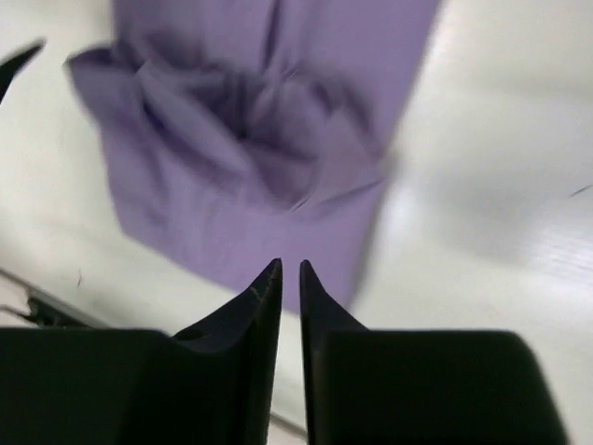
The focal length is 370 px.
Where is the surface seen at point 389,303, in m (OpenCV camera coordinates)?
(0.072, 0.063, 0.282)

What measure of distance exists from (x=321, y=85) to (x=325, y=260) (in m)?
0.130

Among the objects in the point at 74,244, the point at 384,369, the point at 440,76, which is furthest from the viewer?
the point at 74,244

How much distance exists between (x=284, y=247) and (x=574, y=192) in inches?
7.61

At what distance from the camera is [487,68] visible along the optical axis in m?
0.185

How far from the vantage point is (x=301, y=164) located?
9.75 inches

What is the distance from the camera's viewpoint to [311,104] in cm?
23.3

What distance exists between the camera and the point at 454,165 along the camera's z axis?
0.214 meters

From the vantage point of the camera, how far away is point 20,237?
52.5cm

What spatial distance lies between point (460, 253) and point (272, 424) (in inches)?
12.63

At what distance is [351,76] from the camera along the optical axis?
21.6cm

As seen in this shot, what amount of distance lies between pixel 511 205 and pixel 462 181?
0.031 metres

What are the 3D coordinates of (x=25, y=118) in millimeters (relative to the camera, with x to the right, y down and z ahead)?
(-287, -111, 389)

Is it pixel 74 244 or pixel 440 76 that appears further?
pixel 74 244

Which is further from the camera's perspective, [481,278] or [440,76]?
[481,278]

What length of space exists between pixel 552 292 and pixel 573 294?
1.1 cm

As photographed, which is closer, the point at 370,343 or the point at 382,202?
the point at 370,343

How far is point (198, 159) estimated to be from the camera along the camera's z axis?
0.935ft

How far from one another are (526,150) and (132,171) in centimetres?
30.5

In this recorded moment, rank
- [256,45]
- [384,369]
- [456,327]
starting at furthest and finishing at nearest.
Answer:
[456,327] → [256,45] → [384,369]

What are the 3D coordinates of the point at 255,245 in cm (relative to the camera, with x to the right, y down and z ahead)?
(-3.4, 1.9, 30.5)

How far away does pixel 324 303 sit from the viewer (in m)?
0.097

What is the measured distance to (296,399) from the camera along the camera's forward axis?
39.6 cm
